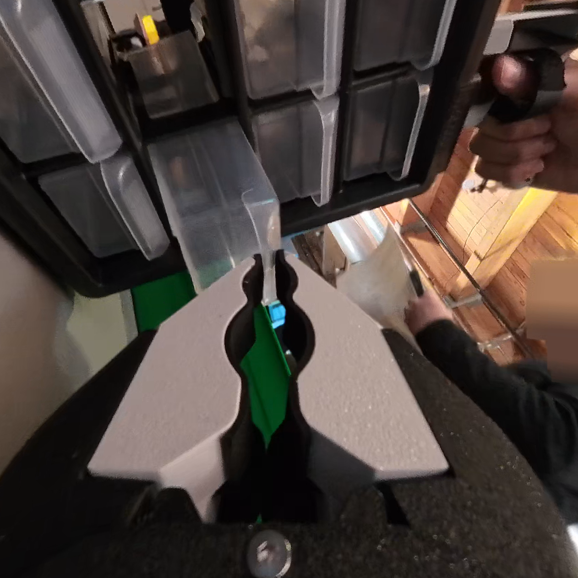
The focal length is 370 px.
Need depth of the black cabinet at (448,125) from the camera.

approx. 0.182 m

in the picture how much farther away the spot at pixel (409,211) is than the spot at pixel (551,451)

approx. 4.191 m

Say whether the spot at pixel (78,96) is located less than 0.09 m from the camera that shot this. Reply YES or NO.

NO

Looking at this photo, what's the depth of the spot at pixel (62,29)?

approx. 0.111 m

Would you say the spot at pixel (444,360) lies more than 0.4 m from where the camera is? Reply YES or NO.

YES

